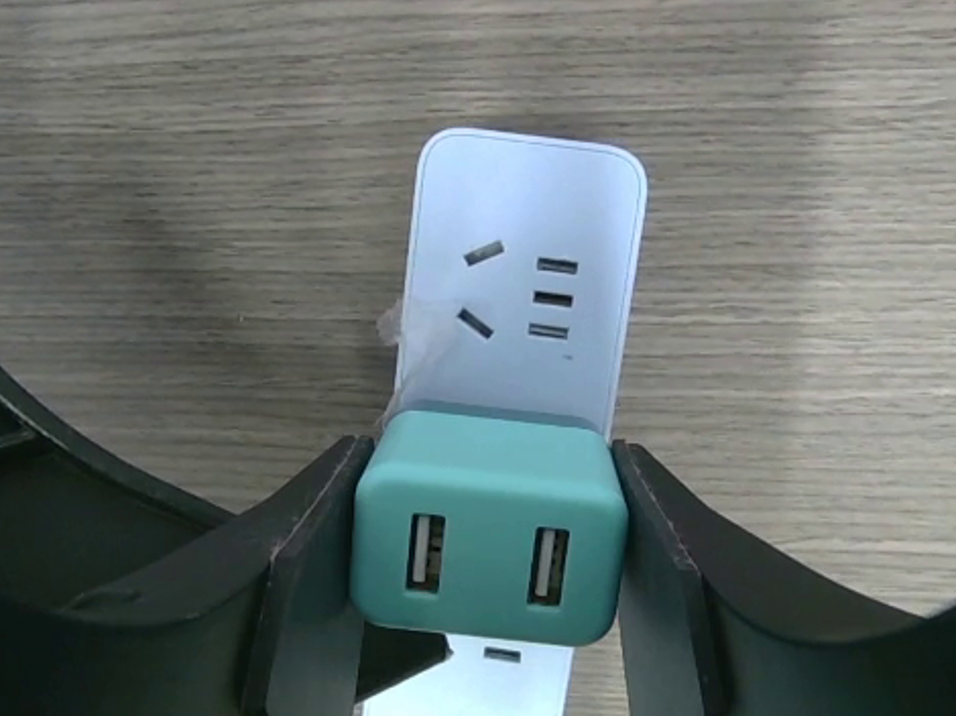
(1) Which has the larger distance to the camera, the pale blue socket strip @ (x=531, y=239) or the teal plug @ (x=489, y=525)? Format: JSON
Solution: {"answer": "pale blue socket strip"}
